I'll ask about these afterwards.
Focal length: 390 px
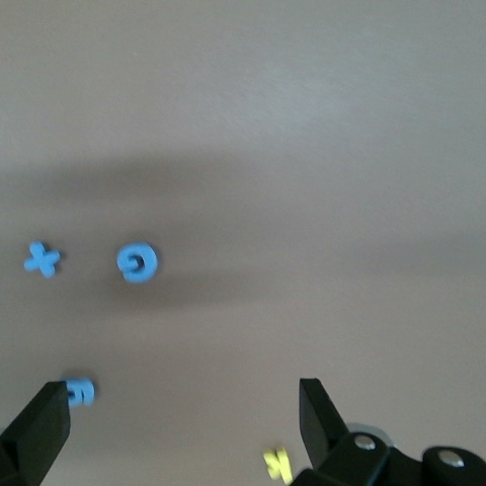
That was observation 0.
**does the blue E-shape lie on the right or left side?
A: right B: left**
B

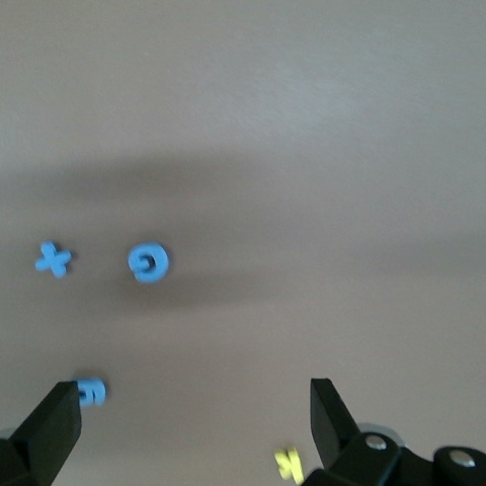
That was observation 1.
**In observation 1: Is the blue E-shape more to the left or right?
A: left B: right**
A

